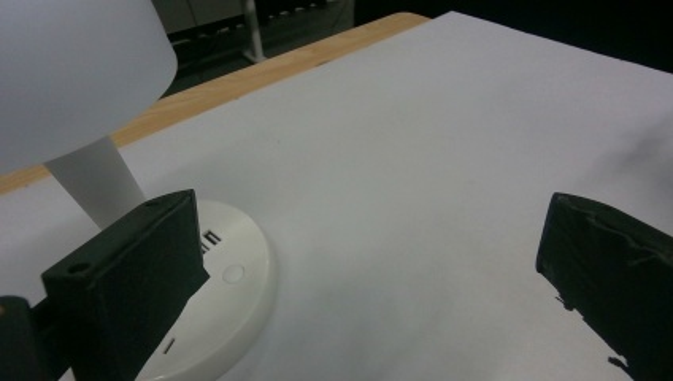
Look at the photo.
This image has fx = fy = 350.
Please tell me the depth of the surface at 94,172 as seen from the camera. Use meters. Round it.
0.13
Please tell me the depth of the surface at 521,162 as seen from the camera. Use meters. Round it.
0.30
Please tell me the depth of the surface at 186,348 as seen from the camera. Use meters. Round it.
0.16
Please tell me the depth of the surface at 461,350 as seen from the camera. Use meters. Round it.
0.19
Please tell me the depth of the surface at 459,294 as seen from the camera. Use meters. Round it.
0.21
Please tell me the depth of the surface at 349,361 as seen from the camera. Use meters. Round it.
0.19
